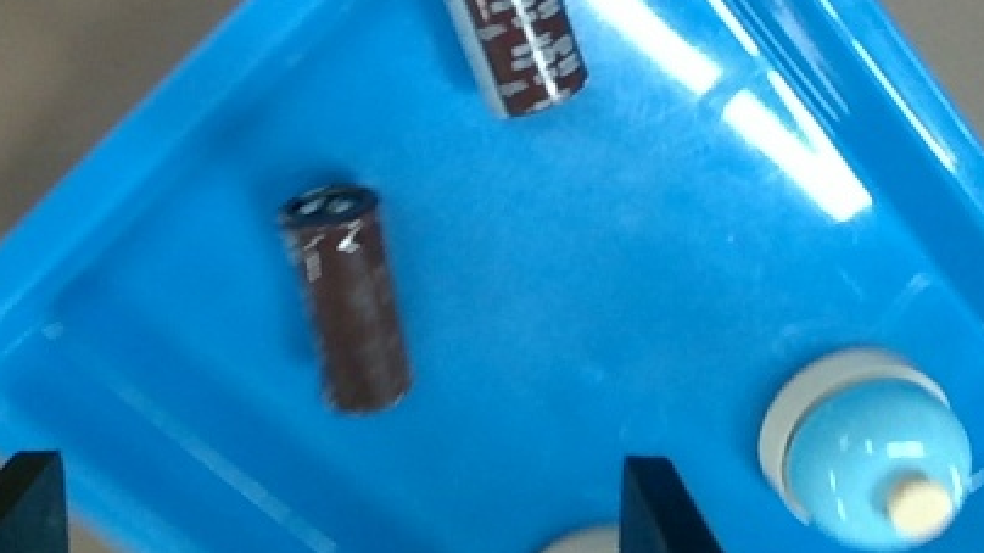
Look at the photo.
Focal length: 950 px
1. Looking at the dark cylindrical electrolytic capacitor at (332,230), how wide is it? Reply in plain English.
Maybe 0.025 m.
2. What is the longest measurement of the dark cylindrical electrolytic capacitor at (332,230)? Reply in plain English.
0.065 m end to end.
